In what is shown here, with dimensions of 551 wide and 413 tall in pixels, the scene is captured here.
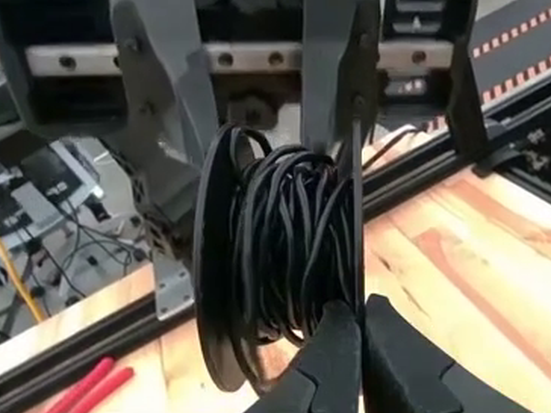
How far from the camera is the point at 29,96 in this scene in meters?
0.196

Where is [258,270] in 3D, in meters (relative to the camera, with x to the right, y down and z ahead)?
(-0.004, 0.016, 0.121)

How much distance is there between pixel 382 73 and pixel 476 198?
1.381ft

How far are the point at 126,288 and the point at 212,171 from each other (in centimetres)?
67.3

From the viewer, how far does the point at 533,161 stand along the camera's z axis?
2.178 feet

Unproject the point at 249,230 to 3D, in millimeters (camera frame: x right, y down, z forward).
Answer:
(-6, 6, 121)

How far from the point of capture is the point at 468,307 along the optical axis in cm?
45.1

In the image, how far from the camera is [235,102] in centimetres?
20.8

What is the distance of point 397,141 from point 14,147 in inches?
25.80

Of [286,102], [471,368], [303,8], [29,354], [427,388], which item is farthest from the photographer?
[29,354]

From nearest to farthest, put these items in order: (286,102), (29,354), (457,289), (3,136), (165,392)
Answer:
1. (286,102)
2. (457,289)
3. (165,392)
4. (29,354)
5. (3,136)

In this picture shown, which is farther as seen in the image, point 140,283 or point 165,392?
point 140,283

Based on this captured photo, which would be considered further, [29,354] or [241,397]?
[29,354]

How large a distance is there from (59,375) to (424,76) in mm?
592

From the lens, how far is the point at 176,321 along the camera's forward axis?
62.1 centimetres

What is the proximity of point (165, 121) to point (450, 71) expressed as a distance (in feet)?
0.398

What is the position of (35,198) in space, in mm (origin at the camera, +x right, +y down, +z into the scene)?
(-467, -13, 1003)

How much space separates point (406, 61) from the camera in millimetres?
207

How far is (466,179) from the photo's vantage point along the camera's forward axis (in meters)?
0.620

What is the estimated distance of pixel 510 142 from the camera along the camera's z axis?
0.633 m

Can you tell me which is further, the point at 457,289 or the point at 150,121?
the point at 457,289

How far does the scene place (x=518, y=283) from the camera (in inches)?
17.58

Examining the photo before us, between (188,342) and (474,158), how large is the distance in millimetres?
432
